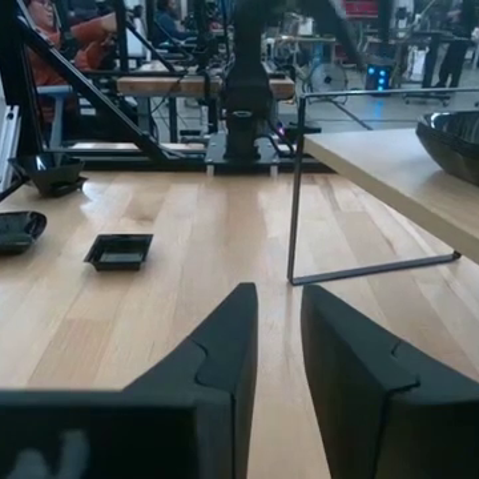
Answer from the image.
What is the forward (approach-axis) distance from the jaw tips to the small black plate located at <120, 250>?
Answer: 388 millimeters
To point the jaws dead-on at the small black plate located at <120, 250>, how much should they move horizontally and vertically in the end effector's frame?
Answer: 156 millimeters to the left / 144 millimeters down
